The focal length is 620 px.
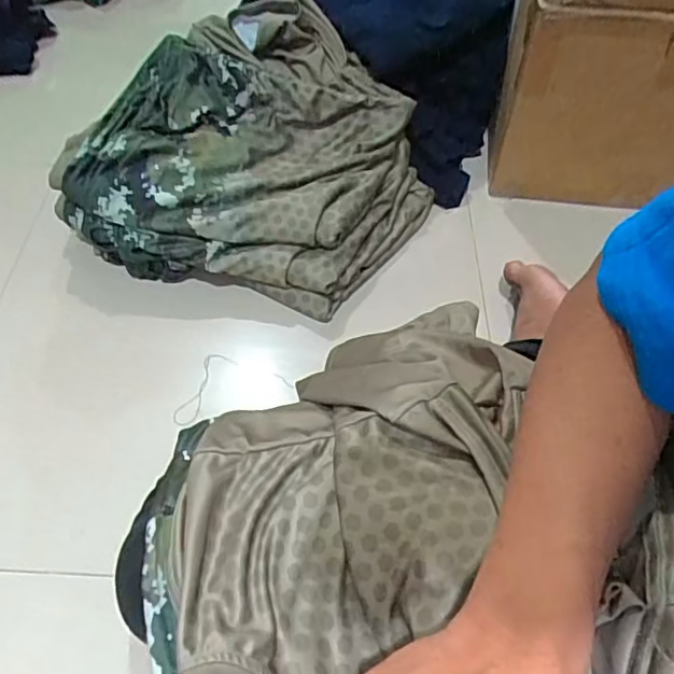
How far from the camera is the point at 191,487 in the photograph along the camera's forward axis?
0.438 meters

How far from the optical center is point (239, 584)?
38.7 cm

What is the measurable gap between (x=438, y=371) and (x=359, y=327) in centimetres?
30.4

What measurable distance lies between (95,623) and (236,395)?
259 mm

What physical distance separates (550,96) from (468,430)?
51.6 cm

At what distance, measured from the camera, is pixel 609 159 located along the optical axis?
84.6 centimetres

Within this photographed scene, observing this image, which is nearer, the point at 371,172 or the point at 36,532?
the point at 36,532

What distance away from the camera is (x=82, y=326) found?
71.4cm

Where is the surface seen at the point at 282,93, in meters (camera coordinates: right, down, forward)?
(-0.065, -0.285, 0.738)

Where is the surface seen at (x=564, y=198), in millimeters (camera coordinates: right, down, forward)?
(316, -192, 890)

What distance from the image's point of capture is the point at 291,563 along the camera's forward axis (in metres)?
0.404

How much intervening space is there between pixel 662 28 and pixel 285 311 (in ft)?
1.714

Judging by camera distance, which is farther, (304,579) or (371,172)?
(371,172)

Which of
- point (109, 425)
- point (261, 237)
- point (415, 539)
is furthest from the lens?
point (261, 237)

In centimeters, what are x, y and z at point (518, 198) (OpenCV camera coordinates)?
(25.2, -19.2, 88.9)

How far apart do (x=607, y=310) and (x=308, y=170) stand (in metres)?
0.473

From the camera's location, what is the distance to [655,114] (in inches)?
31.61

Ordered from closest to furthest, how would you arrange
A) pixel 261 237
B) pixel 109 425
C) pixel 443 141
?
pixel 109 425 < pixel 261 237 < pixel 443 141

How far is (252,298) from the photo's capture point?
2.457 feet

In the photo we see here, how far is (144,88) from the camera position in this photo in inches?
28.56

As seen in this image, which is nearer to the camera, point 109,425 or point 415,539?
point 415,539

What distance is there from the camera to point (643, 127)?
0.816 metres

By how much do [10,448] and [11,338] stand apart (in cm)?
15.7
